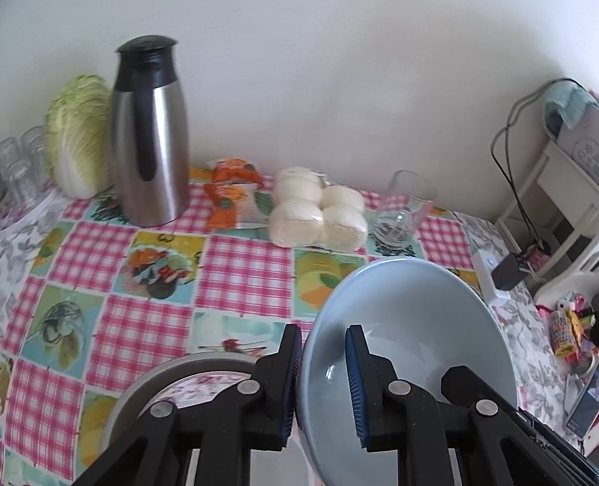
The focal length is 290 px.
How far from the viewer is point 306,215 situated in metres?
0.388

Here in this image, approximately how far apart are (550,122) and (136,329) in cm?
86.1

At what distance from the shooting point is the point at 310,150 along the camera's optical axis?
0.553m

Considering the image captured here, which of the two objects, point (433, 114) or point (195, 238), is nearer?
point (195, 238)

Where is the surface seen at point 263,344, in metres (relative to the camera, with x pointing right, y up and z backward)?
(-0.044, -0.119, -0.323)

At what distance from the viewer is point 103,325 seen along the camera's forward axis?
0.286 meters

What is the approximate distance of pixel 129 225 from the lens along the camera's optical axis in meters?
0.402

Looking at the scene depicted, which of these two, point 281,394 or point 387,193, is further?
point 387,193

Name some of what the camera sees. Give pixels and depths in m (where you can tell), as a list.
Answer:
- floral plate [203,388]: 0.235 m
- checked tablecloth [241,264]: 0.391 m
- drinking glass [405,213]
- metal basin [128,404]: 0.193 m

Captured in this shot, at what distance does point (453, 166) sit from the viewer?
0.572 m

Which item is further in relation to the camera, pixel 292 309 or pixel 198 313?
pixel 292 309

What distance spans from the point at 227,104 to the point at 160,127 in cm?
19.7

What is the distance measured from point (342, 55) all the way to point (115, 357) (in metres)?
0.553

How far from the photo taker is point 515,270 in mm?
384

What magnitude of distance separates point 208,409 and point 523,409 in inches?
19.34

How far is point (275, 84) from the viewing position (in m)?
0.451

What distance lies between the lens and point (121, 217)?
41.0cm

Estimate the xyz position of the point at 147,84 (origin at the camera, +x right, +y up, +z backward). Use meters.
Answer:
(-0.164, 0.169, -0.241)
